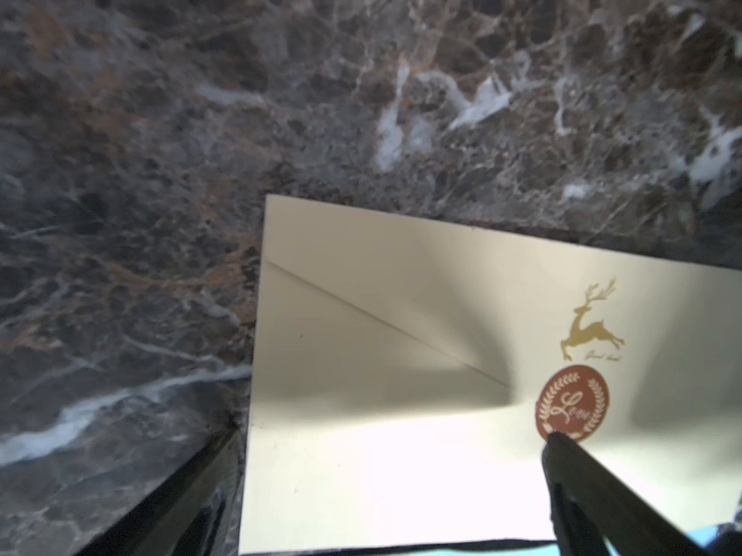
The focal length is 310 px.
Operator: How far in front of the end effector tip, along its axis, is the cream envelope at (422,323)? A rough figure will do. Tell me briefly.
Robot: Still 2 cm.
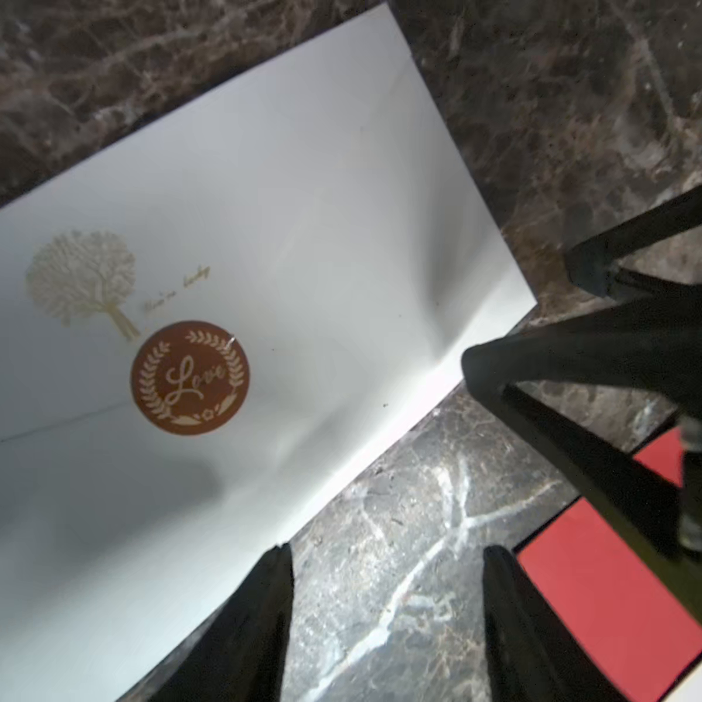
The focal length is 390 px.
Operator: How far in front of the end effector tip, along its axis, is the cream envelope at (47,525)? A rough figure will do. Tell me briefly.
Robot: Still 1 cm.
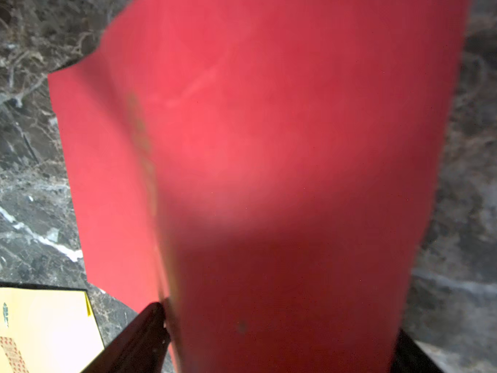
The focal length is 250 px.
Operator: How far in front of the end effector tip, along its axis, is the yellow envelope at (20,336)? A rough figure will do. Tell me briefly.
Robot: Still 5 cm.
